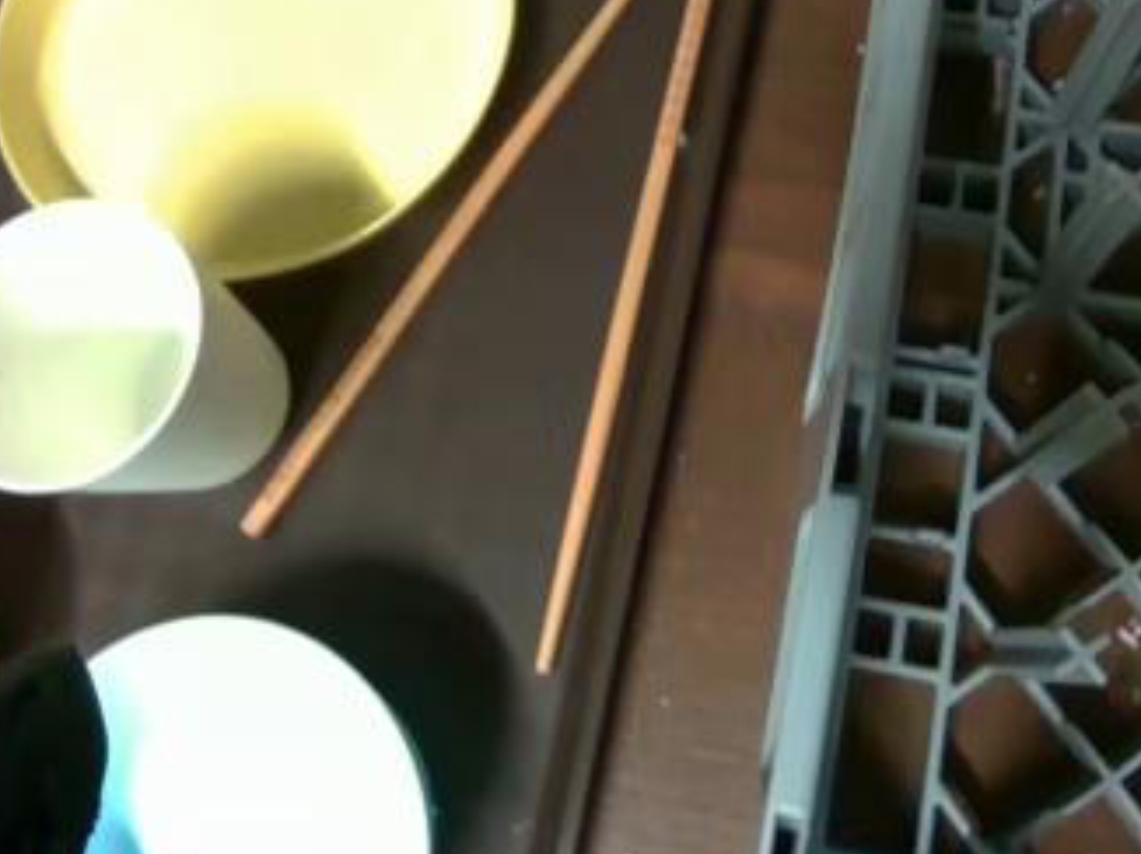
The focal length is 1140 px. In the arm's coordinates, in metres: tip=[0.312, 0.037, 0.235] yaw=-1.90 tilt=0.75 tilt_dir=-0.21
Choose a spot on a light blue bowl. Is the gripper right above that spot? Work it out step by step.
Light blue bowl: pixel (264, 824)
Going straight down, the gripper lands at: (736, 710)
Gap right in the image ≈ -0.134 m
Gap up in the image ≈ -0.032 m
Image right, in the arm's axes = (cos(yaw), sin(yaw)) = (cos(-1.90), sin(-1.90)) = (-0.323, -0.946)
Image up, in the arm's axes = (-sin(yaw), cos(yaw)) = (0.946, -0.323)
Move = gap right × image right + gap up × image up = -0.134 × (-0.323, -0.946) + (-0.032) × (0.946, -0.323) = (0.013, 0.137) m
Goal = tip + move = (0.312, 0.037) + (0.013, 0.137) = (0.325, 0.174) m
Distance to move = √(0.013² + 0.137²) = 0.138 m
Lined up (within 0.02 m)? 0.138 ≥ 0.02, so no
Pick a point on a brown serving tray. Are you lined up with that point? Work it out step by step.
Brown serving tray: pixel (404, 561)
Going straight down, the gripper lands at: (736, 710)
Gap right in the image ≈ -0.100 m
Gap up in the image ≈ 0.042 m
Image right, in the arm's axes = (cos(yaw), sin(yaw)) = (cos(-1.90), sin(-1.90)) = (-0.323, -0.946)
Image up, in the arm's axes = (-sin(yaw), cos(yaw)) = (0.946, -0.323)
Move = gap right × image right + gap up × image up = -0.100 × (-0.323, -0.946) + 0.042 × (0.946, -0.323) = (0.072, 0.081) m
Goal = tip + move = (0.312, 0.037) + (0.072, 0.081) = (0.384, 0.118) m
Distance to move = √(0.072² + 0.081²) = 0.108 m
Lined up (within 0.02 m)? 0.108 ≥ 0.02, so no
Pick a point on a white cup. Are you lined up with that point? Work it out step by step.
White cup: pixel (99, 365)
Going straight down, the gripper lands at: (736, 710)
Gap right in the image ≈ -0.178 m
Gap up in the image ≈ 0.092 m
Image right, in the arm's axes = (cos(yaw), sin(yaw)) = (cos(-1.90), sin(-1.90)) = (-0.323, -0.946)
Image up, in the arm's axes = (-sin(yaw), cos(yaw)) = (0.946, -0.323)
Move = gap right × image right + gap up × image up = -0.178 × (-0.323, -0.946) + 0.092 × (0.946, -0.323) = (0.145, 0.139) m
Goal = tip + move = (0.312, 0.037) + (0.145, 0.139) = (0.457, 0.176) m
Distance to move = √(0.145² + 0.139²) = 0.201 m
Lined up (within 0.02 m)? 0.201 ≥ 0.02, so no
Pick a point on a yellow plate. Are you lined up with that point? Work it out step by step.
Yellow plate: pixel (253, 26)
Going straight down, the gripper lands at: (736, 710)
Gap right in the image ≈ -0.164 m
Gap up in the image ≈ 0.227 m
Image right, in the arm's axes = (cos(yaw), sin(yaw)) = (cos(-1.90), sin(-1.90)) = (-0.323, -0.946)
Image up, in the arm's axes = (-sin(yaw), cos(yaw)) = (0.946, -0.323)
Move = gap right × image right + gap up × image up = -0.164 × (-0.323, -0.946) + 0.227 × (0.946, -0.323) = (0.268, 0.082) m
Goal = tip + move = (0.312, 0.037) + (0.268, 0.082) = (0.580, 0.119) m
Distance to move = √(0.268² + 0.082²) = 0.280 m
Lined up (within 0.02 m)? 0.280 ≥ 0.02, so no
